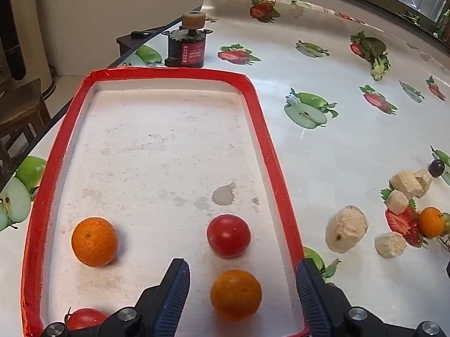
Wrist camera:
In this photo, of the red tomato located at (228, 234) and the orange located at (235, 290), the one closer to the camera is the orange.
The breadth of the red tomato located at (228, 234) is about 3 cm.
